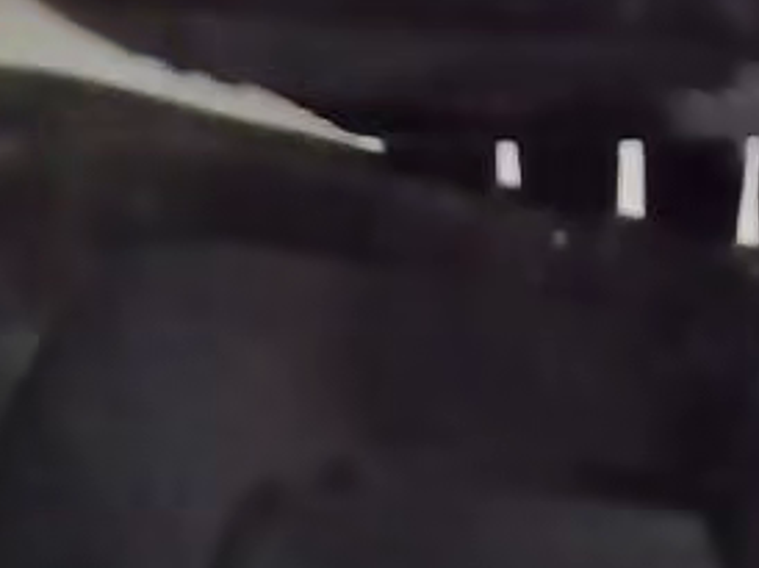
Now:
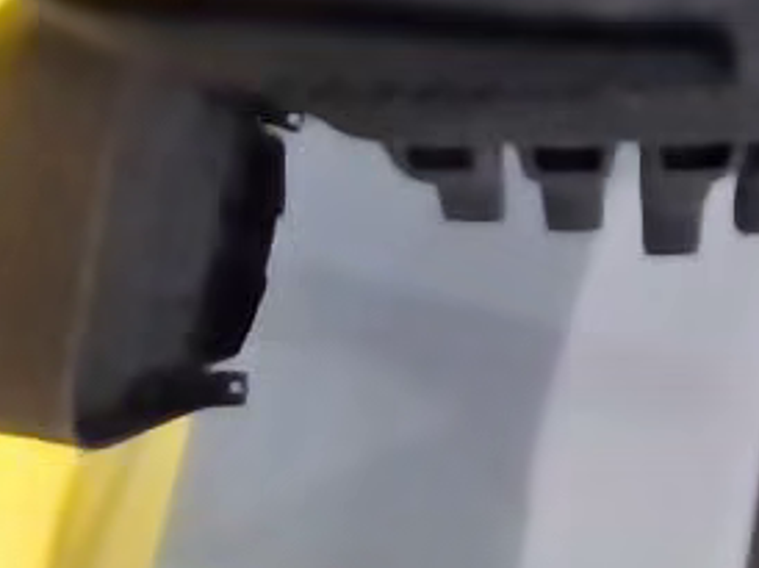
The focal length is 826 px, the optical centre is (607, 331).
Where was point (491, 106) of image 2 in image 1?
on the gripper
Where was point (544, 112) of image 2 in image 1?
on the gripper
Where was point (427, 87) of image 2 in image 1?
on the gripper
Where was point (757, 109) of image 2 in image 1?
on the gripper
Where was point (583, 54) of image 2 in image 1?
on the gripper
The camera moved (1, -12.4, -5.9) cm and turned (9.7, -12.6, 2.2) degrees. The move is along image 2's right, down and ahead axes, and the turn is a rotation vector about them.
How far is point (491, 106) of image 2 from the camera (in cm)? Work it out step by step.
Match in image 1: it moves with the camera, so can't triangulate
Depth by eye ≈ 6.9 cm
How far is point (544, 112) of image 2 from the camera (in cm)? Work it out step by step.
Match in image 1: it moves with the camera, so can't triangulate
Depth by eye ≈ 6.9 cm
